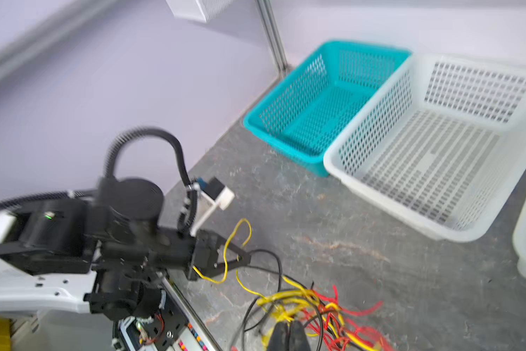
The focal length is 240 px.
<question>Before the grasp: does the white slotted basket at [434, 151] fit within a 16in grip aperture?</question>
<answer>Yep</answer>
<question>nearer the camera? the white slotted basket at [434, 151] or the teal basket at [308, 108]</question>
<answer>The white slotted basket</answer>
